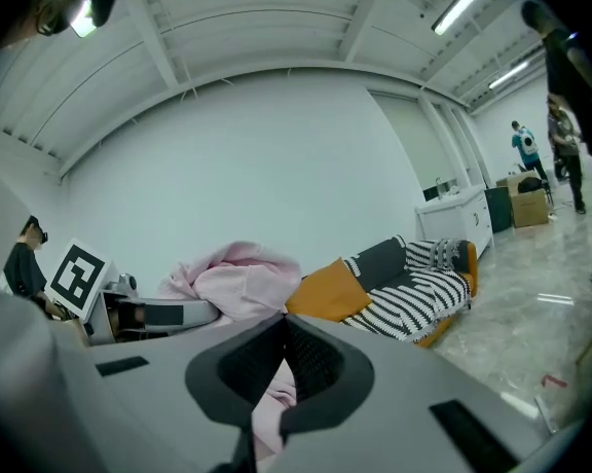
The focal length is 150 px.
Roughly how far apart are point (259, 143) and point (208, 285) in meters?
1.305

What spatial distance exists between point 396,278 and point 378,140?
1363 millimetres

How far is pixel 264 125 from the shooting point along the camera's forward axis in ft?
3.821

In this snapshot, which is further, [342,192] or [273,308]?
[342,192]

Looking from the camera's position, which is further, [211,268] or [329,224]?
[329,224]

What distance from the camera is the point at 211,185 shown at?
1059 mm

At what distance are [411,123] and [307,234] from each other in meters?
2.546

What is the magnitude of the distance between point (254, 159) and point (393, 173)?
4.372 ft

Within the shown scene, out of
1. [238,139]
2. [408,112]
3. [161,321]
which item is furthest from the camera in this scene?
[408,112]

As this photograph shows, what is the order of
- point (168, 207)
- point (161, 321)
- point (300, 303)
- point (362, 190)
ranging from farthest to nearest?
point (362, 190) > point (168, 207) > point (300, 303) > point (161, 321)

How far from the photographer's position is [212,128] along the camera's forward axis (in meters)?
1.083

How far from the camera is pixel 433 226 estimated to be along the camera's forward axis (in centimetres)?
125.3

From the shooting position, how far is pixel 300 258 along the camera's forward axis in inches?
45.11

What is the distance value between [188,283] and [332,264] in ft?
3.329

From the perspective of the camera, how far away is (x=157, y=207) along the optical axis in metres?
0.969

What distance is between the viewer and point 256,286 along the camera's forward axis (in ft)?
0.563

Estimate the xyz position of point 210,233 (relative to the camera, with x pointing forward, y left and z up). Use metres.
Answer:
(1.039, 0.626, 0.018)

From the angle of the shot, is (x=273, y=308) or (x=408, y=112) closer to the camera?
(x=273, y=308)

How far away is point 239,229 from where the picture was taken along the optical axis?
3.543ft

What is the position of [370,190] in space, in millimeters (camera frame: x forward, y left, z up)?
(1295, -672, 410)

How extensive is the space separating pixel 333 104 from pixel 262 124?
2.659 feet

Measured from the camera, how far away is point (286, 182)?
116.4cm

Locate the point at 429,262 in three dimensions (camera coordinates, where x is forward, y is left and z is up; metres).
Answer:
(0.977, -1.018, -0.201)
